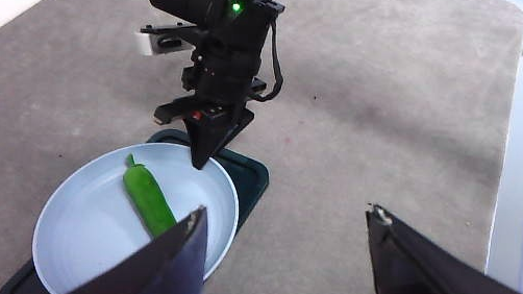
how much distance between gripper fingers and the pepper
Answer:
About 39.9 centimeters
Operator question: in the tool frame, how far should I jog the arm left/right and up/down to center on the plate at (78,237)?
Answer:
21.1 centimeters to the left and 19.8 centimeters down
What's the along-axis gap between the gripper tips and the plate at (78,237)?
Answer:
About 30.1 centimeters
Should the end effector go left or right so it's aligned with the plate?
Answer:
Left
